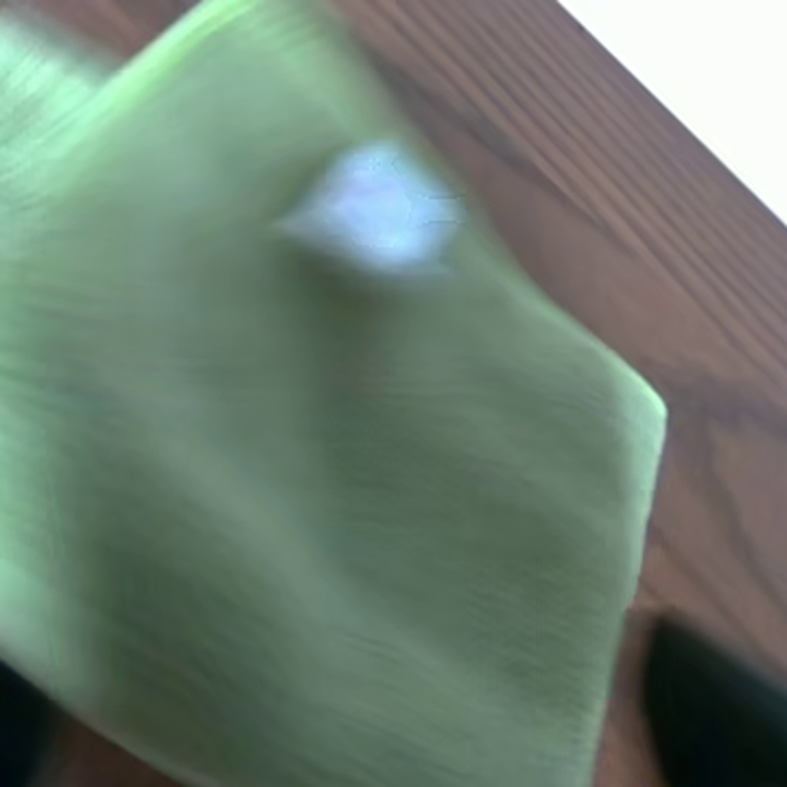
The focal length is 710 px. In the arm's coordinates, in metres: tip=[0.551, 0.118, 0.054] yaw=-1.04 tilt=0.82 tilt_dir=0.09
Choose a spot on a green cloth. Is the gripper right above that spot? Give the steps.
Green cloth: pixel (261, 482)
Spot straight below the gripper: (202, 623)
Error right in the picture ≈ 0.012 m
Error up in the picture ≈ 0.031 m
Picture right, in the arm's axes = (cos(yaw), sin(yaw)) = (cos(-1.04), sin(-1.04)) = (0.506, -0.862)
Picture up, in the arm's axes = (-sin(yaw), cos(yaw)) = (0.862, 0.506)
Move = error right × picture right + error up × picture up = 0.012 × (0.506, -0.862) + 0.031 × (0.862, 0.506) = (0.033, 0.005) m
Target = tip + move = (0.551, 0.118) + (0.033, 0.005) = (0.584, 0.123) m
Distance to move = √(0.033² + 0.005²) = 0.033 m
Lined up (within 0.02 m)? 0.033 ≥ 0.02, so no
